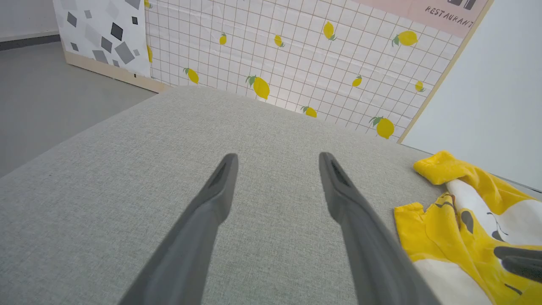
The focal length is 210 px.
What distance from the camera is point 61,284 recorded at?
0.139m

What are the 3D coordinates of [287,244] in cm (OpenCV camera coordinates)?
(1.7, 9.6, 20.0)

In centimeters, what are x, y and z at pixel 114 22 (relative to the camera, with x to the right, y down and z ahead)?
(-72.4, -57.1, 93.3)

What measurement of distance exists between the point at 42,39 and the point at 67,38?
49.5cm

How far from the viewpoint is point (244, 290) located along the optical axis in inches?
6.43

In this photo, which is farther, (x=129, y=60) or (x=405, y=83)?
(x=129, y=60)

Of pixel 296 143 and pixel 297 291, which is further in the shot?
pixel 296 143

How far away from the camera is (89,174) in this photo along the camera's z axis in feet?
0.711

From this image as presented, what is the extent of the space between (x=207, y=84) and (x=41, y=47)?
1.276 metres

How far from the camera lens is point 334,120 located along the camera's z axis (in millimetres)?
950

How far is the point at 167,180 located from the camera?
0.232 metres

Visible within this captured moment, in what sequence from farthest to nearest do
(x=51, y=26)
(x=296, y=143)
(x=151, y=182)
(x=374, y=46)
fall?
(x=51, y=26)
(x=374, y=46)
(x=296, y=143)
(x=151, y=182)

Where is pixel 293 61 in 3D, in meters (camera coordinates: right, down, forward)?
(0.096, -0.347, 0.864)

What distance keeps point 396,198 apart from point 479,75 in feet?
3.405

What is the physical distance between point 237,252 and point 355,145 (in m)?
0.289

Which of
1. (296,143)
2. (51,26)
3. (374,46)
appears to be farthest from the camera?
(51,26)

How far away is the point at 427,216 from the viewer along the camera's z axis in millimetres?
243

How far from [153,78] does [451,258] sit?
1.252 meters

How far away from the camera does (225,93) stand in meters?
0.474

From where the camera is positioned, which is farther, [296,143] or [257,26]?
[257,26]

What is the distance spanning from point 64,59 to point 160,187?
1605 mm

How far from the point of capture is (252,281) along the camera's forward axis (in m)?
0.170

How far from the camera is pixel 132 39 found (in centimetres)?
96.2
